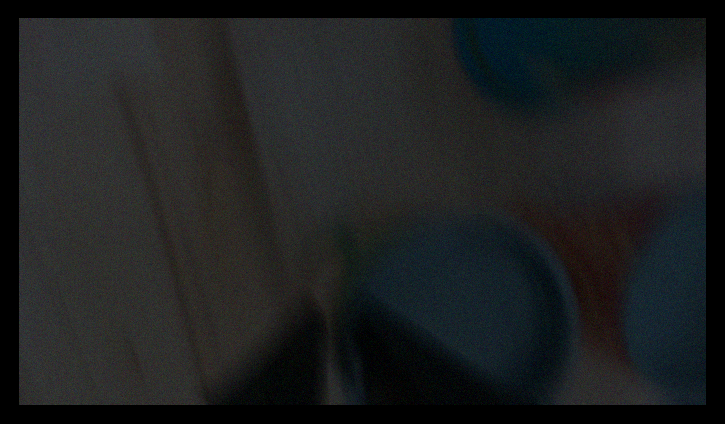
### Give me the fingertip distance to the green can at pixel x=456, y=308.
0.032 m

